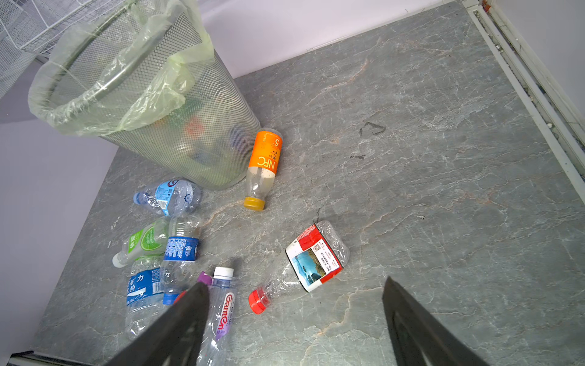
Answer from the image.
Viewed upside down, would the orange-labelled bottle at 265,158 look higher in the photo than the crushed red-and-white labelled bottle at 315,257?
no
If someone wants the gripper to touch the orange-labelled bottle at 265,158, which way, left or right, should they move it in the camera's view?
left
